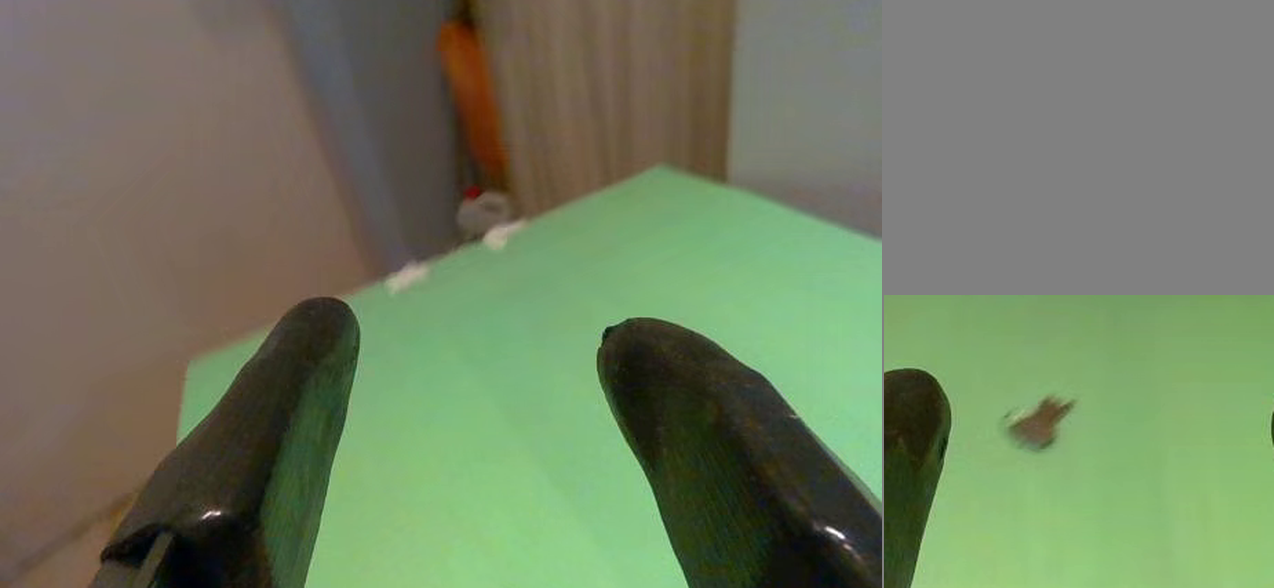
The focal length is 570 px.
**Question:** Has the keys seen at <1038, 423> got more than 20 cm of space between it and the camera? Reply YES or NO.
**Answer:** YES

**Question:** Distance of the point at <1182, 546> from the lens? In cm, please. Digits only.
**Answer:** 29.6

**Question:** Tell me the distance between the camera and the point at <1046, 552>. In cm, please. Digits only.
**Answer:** 30.1

**Question:** Is the point at <993, 334> or the point at <977, 578> the nearer one?
**Answer:** point at <977, 578>

**Question:** The point at <1089, 444> — depth? In cm, please. Digits only.
**Answer:** 35.1

**Question:** Out of the point at <908, 468> and the point at <950, 351>, which one is the farther away?
**Answer:** point at <950, 351>

